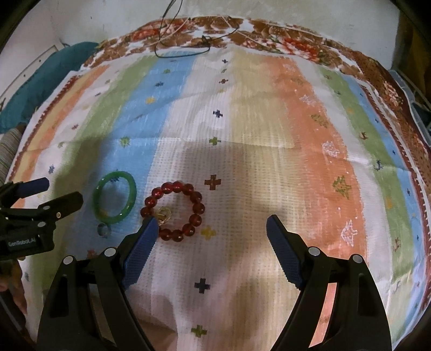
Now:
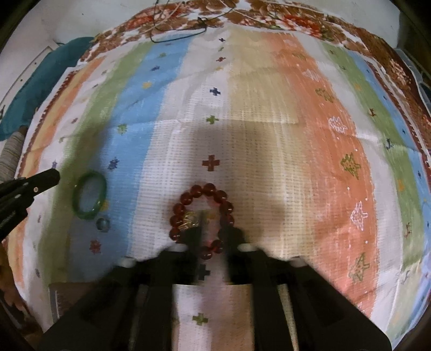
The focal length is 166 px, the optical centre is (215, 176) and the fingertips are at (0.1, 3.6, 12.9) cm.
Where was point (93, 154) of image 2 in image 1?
[93, 164]
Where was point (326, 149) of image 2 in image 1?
[320, 172]
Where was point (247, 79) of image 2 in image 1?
[248, 103]
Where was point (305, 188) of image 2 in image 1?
[299, 208]
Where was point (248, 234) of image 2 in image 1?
[247, 250]
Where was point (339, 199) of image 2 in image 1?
[330, 218]
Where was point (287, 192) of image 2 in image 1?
[283, 211]
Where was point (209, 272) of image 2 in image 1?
[209, 286]
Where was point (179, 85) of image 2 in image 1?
[183, 105]
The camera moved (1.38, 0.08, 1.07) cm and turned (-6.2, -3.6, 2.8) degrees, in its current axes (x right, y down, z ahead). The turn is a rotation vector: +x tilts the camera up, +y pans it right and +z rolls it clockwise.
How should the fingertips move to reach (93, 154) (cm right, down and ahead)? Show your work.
In image 1: (93, 164)
Lens distortion: too large to triangulate
Estimated depth ≈ 21.5 cm
Right of the camera ≈ -19.9 cm
Down from the camera ≈ -3.5 cm
Offset = (right, down, depth) − fingertips = (-19.9, -3.5, 21.5) − (0.1, 3.6, 12.9) = (-20.0, -7.1, 8.6) cm
Between the fingers? no
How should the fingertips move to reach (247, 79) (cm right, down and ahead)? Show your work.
In image 1: (248, 103)
Lens distortion: too large to triangulate
Estimated depth ≈ 23.6 cm
Right of the camera ≈ 5.4 cm
Down from the camera ≈ -15.9 cm
Offset = (right, down, depth) − fingertips = (5.4, -15.9, 23.6) − (0.1, 3.6, 12.9) = (5.3, -19.5, 10.7) cm
Between the fingers? no
